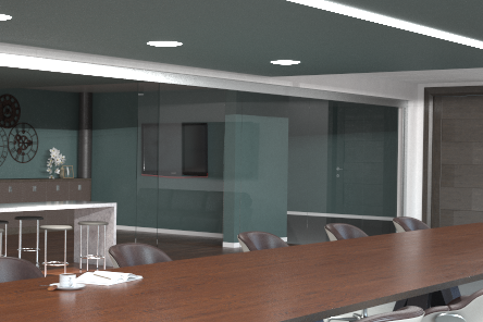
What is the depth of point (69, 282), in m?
3.892
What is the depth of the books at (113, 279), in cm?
418.1
